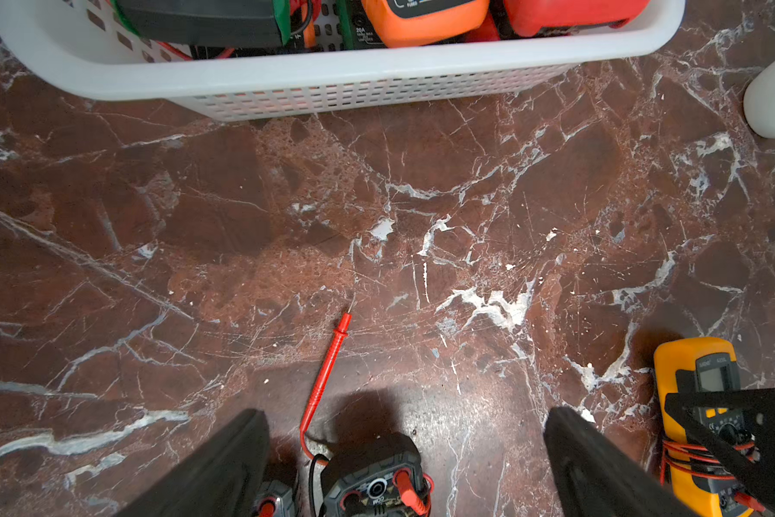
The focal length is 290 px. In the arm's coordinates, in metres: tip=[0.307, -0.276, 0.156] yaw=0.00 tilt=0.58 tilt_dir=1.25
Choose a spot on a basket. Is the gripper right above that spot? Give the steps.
Basket: pixel (68, 38)
Where the gripper would land: (369, 340)
Gap right in the picture ~ -0.138 m
Gap up in the picture ~ 0.142 m
Picture right, in the arm's axes = (cos(yaw), sin(yaw)) = (cos(0.00), sin(0.00)) = (1.000, 0.000)
Picture up, in the arm's axes = (-sin(yaw), cos(yaw)) = (0.000, 1.000)
Move = gap right * picture right + gap up * picture up = -0.138 * (1.000, 0.000) + 0.142 * (0.000, 1.000) = (-0.138, 0.142) m
Target = tip + move = (0.307, -0.276) + (-0.138, 0.142) = (0.169, -0.134) m
Length of the move = sqrt((-0.138)**2 + 0.142**2) = 0.198 m
Lined up (within 0.02 m)? 0.198 >= 0.02, so no
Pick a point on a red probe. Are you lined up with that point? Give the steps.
Red probe: pixel (340, 332)
Where the gripper would land: (369, 340)
Gap right in the picture ~ -0.023 m
Gap up in the picture ~ 0.008 m
Picture right, in the arm's axes = (cos(yaw), sin(yaw)) = (cos(0.00), sin(0.00)) = (1.000, 0.000)
Picture up, in the arm's axes = (-sin(yaw), cos(yaw)) = (0.000, 1.000)
Move = gap right * picture right + gap up * picture up = -0.023 * (1.000, 0.000) + 0.008 * (0.000, 1.000) = (-0.023, 0.008) m
Target = tip + move = (0.307, -0.276) + (-0.023, 0.008) = (0.284, -0.268) m
Length of the move = sqrt((-0.023)**2 + 0.008**2) = 0.024 m
Lined up (within 0.02 m)? 0.024 >= 0.02, so no
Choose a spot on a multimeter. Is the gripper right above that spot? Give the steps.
Multimeter: pixel (694, 363)
Where the gripper would land: (369, 340)
Gap right in the picture ~ 0.273 m
Gap up in the picture ~ -0.022 m
Picture right, in the arm's axes = (cos(yaw), sin(yaw)) = (cos(0.00), sin(0.00)) = (1.000, 0.000)
Picture up, in the arm's axes = (-sin(yaw), cos(yaw)) = (0.000, 1.000)
Move = gap right * picture right + gap up * picture up = 0.273 * (1.000, 0.000) + (-0.022) * (0.000, 1.000) = (0.273, -0.022) m
Target = tip + move = (0.307, -0.276) + (0.273, -0.022) = (0.580, -0.298) m
Length of the move = sqrt(0.273**2 + (-0.022)**2) = 0.274 m
Lined up (within 0.02 m)? 0.274 >= 0.02, so no
